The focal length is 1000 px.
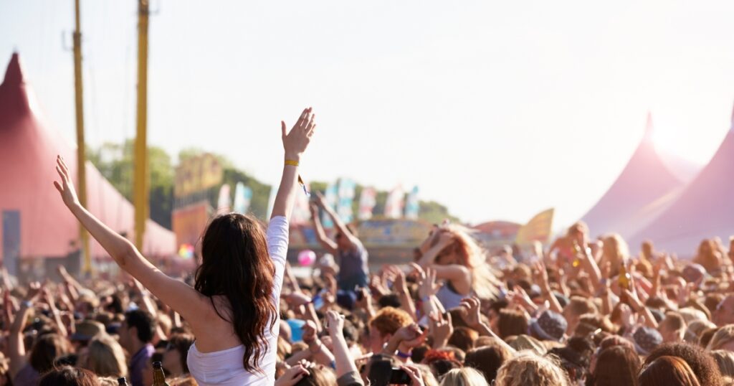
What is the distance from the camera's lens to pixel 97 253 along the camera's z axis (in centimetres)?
3991

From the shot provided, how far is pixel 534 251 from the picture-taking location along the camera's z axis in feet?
48.9

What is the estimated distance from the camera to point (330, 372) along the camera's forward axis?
11.6 feet

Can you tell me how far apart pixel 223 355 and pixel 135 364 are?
9.94ft

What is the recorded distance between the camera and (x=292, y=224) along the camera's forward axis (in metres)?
48.2

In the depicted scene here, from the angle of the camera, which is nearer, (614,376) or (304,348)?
(614,376)

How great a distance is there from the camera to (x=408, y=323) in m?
5.19

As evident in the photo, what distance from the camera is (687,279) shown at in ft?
32.1

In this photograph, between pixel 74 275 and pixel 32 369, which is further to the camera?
pixel 74 275

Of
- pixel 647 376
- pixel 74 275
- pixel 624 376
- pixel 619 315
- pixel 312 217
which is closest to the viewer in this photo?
pixel 647 376

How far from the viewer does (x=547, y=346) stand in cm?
506

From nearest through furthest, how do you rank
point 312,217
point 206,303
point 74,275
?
point 206,303
point 312,217
point 74,275

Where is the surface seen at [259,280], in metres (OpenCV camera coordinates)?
(-0.30, 0.25, 2.85)

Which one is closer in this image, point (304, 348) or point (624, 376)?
point (624, 376)

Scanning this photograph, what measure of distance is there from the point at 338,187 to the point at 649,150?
2720 cm

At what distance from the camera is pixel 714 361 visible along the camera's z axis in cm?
380

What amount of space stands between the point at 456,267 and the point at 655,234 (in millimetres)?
18002

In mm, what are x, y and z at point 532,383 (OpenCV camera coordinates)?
(516, 594, 3127)

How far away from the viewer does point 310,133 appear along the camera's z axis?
10.7 ft

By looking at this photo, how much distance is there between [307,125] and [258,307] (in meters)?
0.70

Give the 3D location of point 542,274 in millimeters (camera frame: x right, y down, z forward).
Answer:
(1300, 601, 7402)

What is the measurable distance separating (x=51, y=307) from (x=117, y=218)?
38222 millimetres

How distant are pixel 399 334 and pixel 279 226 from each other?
1.86 metres
